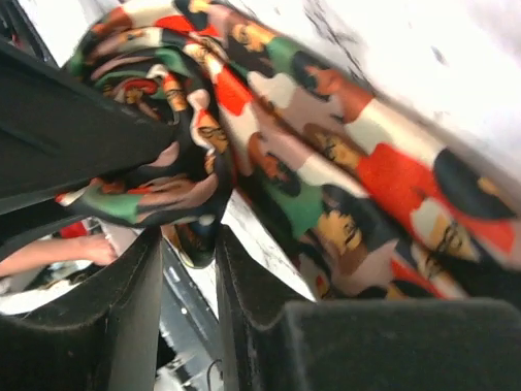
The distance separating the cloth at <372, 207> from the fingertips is 3.0in.
